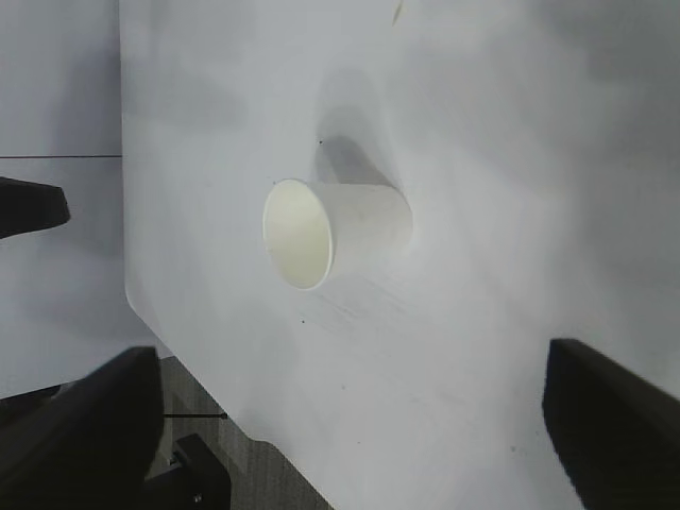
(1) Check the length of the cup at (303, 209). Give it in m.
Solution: around 0.090 metres
